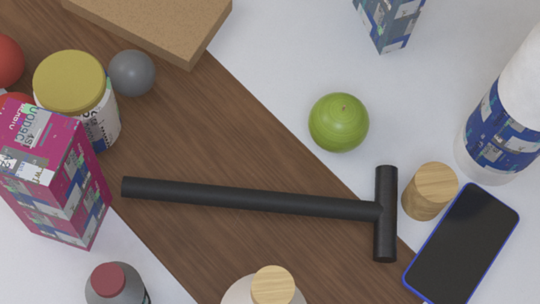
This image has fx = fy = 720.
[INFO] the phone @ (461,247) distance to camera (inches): 32.1
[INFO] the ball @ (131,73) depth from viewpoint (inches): 32.5
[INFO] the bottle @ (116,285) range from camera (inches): 25.2
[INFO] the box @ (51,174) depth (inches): 24.0
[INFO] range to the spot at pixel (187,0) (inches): 35.5
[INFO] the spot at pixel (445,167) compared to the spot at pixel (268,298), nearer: spot at pixel (268,298)
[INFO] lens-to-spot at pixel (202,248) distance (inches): 31.7
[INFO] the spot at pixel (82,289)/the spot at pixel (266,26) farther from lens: spot at pixel (266,26)
